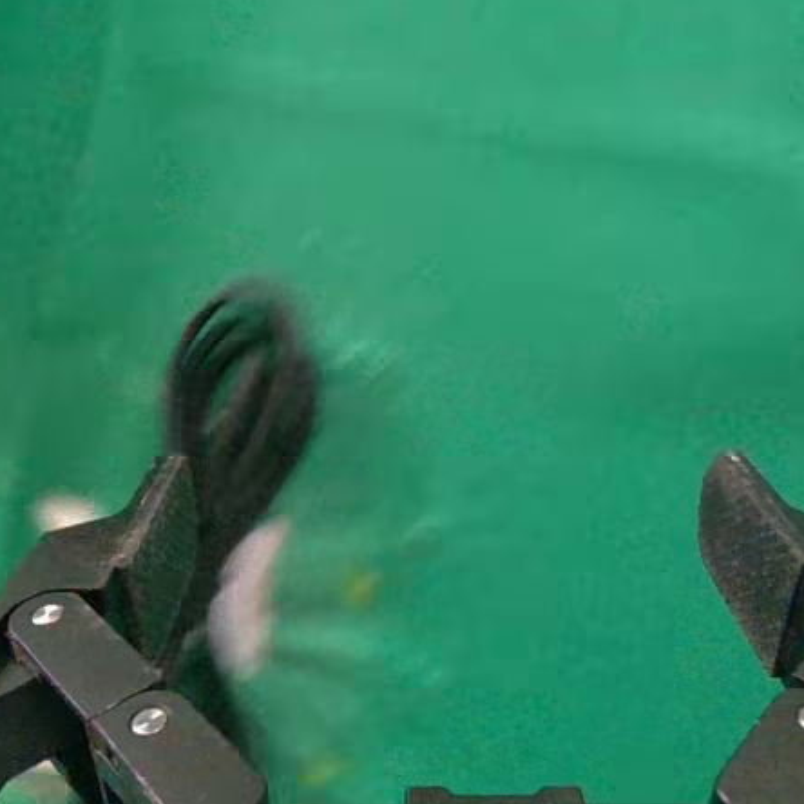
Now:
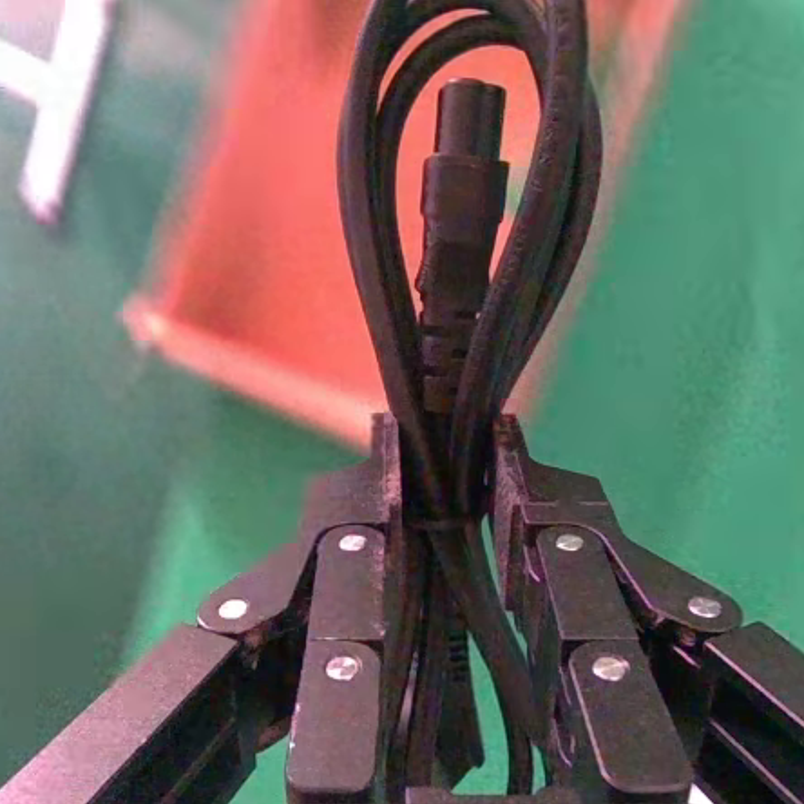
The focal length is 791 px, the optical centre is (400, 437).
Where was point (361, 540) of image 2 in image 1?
on the gripper
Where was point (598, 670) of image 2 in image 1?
on the gripper
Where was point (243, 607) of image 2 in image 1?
on the gripper
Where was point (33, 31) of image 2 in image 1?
out of view
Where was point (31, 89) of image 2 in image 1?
out of view
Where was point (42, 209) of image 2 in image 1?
out of view
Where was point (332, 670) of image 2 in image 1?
on the gripper
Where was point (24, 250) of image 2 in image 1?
out of view
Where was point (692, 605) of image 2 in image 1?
on the gripper
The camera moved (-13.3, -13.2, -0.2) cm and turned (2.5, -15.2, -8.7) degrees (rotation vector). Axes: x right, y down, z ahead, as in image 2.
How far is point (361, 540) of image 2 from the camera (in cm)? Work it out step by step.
In image 1: it moves with the camera, so can't triangulate
Depth ≈ 11.9 cm
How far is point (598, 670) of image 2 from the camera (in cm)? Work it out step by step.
In image 1: it moves with the camera, so can't triangulate
Depth ≈ 9.2 cm
